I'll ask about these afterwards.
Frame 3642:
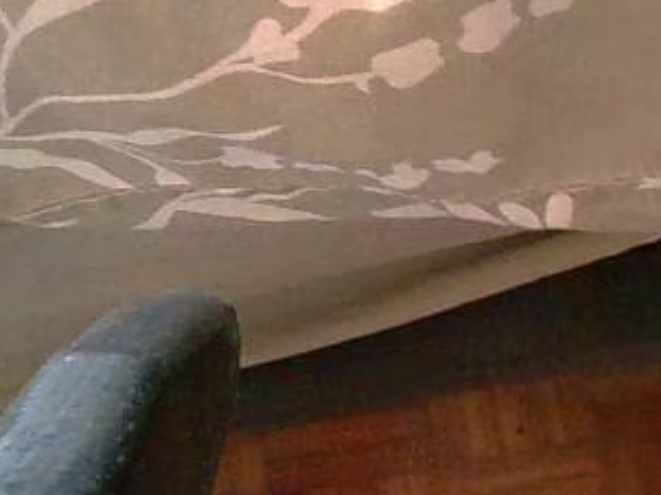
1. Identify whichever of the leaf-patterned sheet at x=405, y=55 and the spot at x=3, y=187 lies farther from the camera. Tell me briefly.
The spot at x=3, y=187, by depth.
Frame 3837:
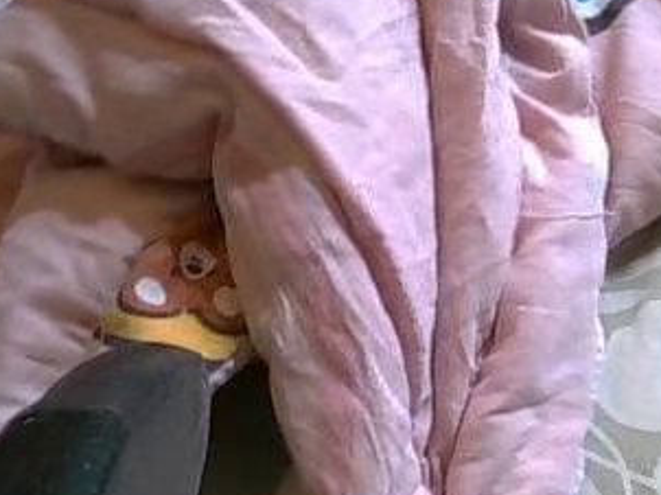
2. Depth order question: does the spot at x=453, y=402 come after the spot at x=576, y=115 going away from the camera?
no
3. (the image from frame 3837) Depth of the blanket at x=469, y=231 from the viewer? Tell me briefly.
Looks like 11.0 in.
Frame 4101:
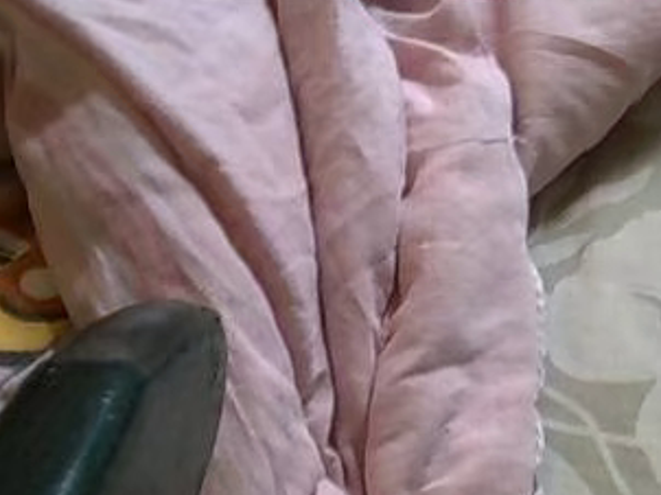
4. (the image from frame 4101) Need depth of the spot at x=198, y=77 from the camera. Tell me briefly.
It's 8.7 in away.
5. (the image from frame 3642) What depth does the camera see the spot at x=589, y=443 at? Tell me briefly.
I'd say 33.4 in.
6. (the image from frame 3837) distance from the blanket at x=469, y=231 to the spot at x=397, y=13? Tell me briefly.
They're about 3.1 in apart.
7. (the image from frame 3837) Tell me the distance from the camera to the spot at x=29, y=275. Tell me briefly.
Close to 11.0 in.
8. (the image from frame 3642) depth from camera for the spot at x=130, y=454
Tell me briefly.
Estimated at 2.7 in.
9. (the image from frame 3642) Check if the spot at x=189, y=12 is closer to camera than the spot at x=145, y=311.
no
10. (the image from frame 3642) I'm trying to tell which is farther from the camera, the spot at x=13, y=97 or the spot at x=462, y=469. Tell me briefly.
The spot at x=462, y=469 is the farther one.
